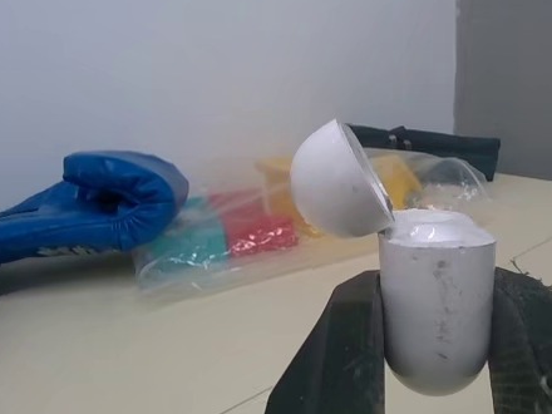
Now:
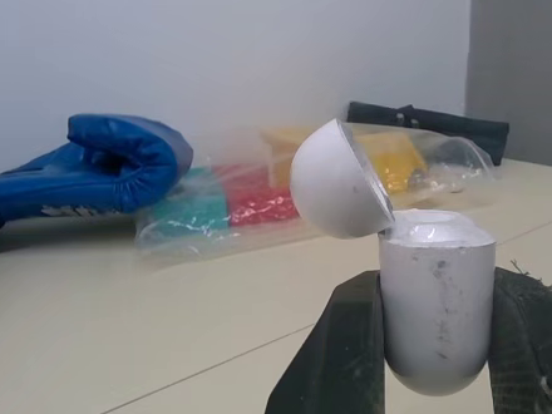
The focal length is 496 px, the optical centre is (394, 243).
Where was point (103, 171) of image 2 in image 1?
[99, 209]
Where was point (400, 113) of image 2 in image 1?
[393, 134]
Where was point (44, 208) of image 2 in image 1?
[41, 250]
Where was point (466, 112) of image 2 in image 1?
[456, 132]
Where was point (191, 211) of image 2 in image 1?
[190, 247]
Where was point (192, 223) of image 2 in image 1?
[193, 260]
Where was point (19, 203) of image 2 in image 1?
[16, 246]
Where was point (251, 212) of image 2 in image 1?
[251, 245]
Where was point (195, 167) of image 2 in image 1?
[191, 198]
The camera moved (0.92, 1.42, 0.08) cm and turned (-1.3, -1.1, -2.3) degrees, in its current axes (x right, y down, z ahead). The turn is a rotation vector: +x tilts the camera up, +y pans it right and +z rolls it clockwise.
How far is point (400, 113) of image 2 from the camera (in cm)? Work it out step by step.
Match in image 1: (393, 134)
Lens distortion: small
Without the rotation = (393, 134) rotated by (1.3, 1.1, 2.3) degrees = (407, 122)
Disparity in y = 122 - 113 = 9 px, too small to triangulate
Depth ≈ 69.1 cm
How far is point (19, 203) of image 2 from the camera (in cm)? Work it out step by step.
Match in image 1: (16, 246)
Lens distortion: too large to triangulate
Depth ≈ 41.0 cm
